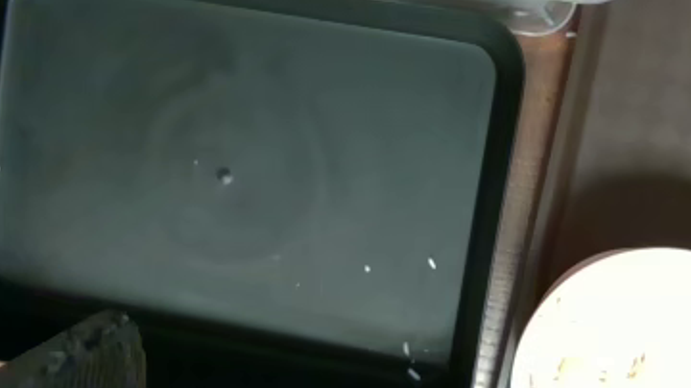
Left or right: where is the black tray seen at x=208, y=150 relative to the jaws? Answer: left
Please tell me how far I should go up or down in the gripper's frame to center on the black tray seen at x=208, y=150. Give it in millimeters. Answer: down: 78 millimeters
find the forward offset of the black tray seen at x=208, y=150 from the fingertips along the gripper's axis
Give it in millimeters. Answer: 201 millimeters
